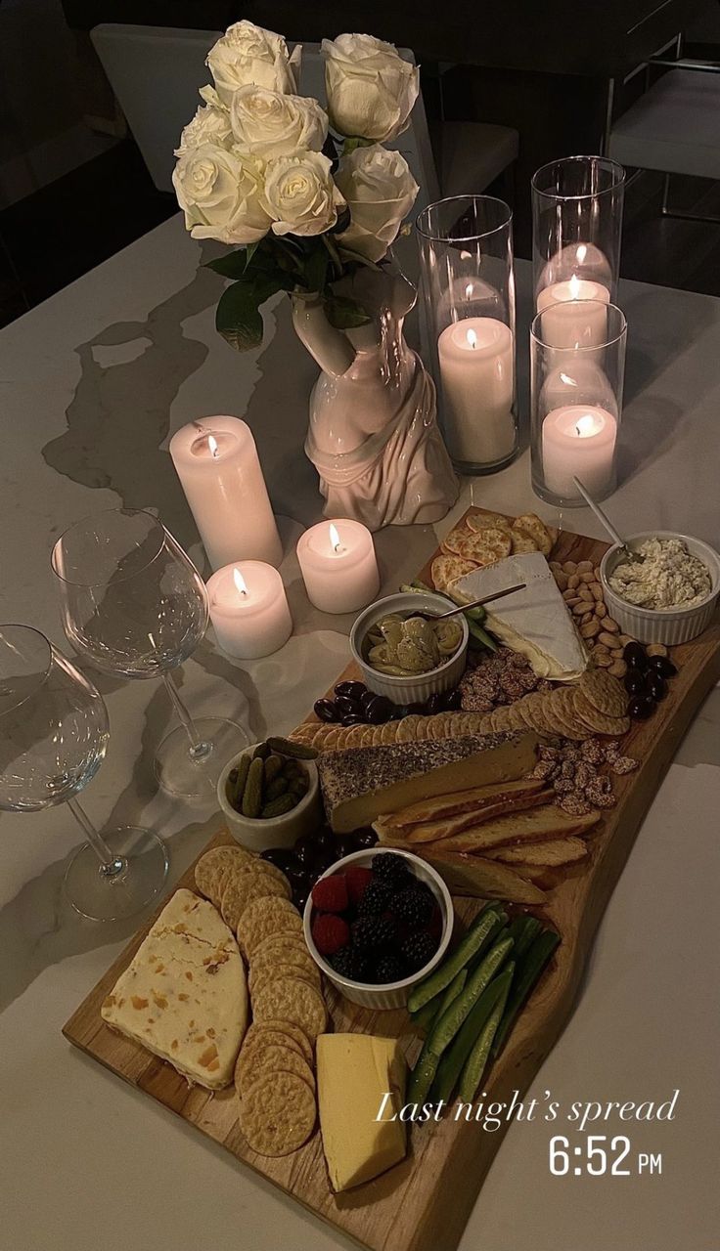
Prompt: how wide would u say the small white ramekin at <391, 988> is
Use meters. Just the number.
Response: 0.088

Prompt: If I drew a straight line from the ceramic bust vase at <374, 411> to the small white ramekin at <391, 988>, how long would it be (meters)? Just the number.
Response: 0.461

Prompt: Which lies at the greater depth: the small white ramekin at <391, 988> or the glass cylinder candle holder at <472, 325>?
Response: glass cylinder candle holder

Prompt: Tell me the distance from the camera to the ceramic bust vase at <374, 411>. Use meters. Just the number.
Response: 1.093

